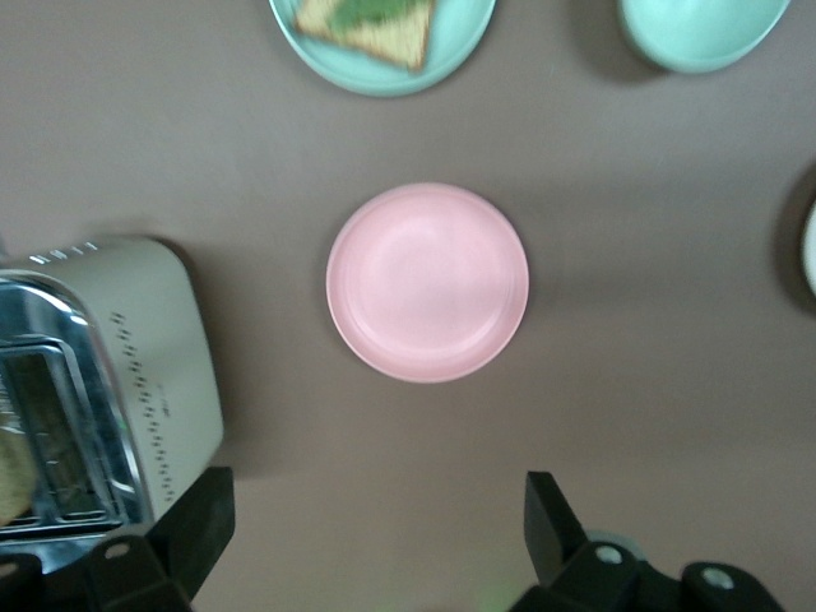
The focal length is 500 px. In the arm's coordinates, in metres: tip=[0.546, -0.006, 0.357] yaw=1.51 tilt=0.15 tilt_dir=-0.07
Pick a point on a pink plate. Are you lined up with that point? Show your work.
Pink plate: at (427, 282)
Where the gripper would land: (402, 289)
Offset right in the image ≈ 0.027 m
Offset up in the image ≈ 0.008 m
Image right, in the arm's axes = (cos(yaw), sin(yaw)) = (cos(1.51), sin(1.51)) = (0.061, 0.998)
Image up, in the arm's axes = (-sin(yaw), cos(yaw)) = (-0.998, 0.061)
Move = offset right × image right + offset up × image up = 0.027 × (0.061, 0.998) + 0.008 × (-0.998, 0.061) = (-0.006, 0.027) m
Target = tip + move = (0.546, -0.006) + (-0.006, 0.027) = (0.540, 0.021) m
Length of the move = √((-0.006)² + 0.027²) = 0.028 m
Lined up (within 0.02 m)? 0.028 ≥ 0.02, so no
